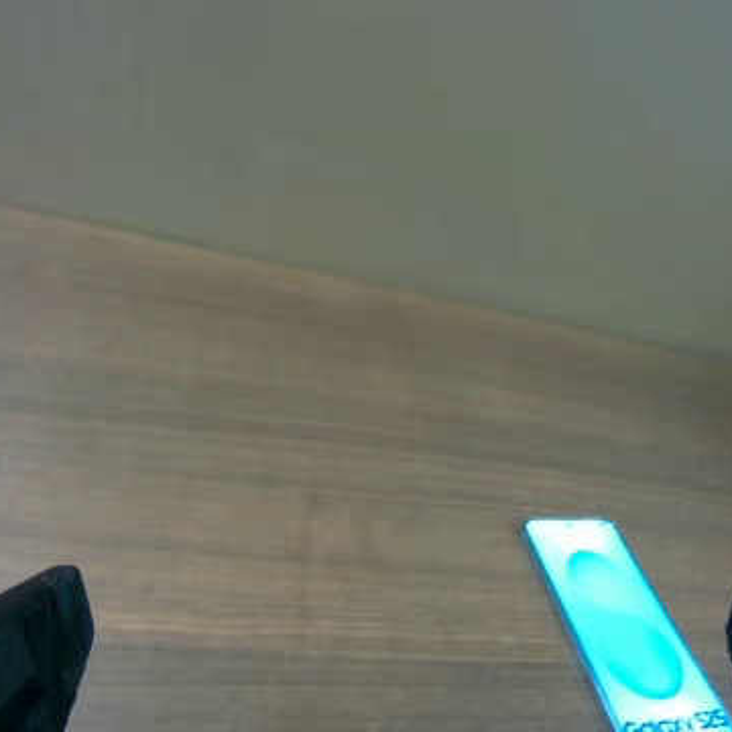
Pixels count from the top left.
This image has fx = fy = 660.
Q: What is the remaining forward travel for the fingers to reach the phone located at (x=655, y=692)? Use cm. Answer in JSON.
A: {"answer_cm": 16.3}
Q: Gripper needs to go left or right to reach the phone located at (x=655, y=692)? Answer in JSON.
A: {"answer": "right"}
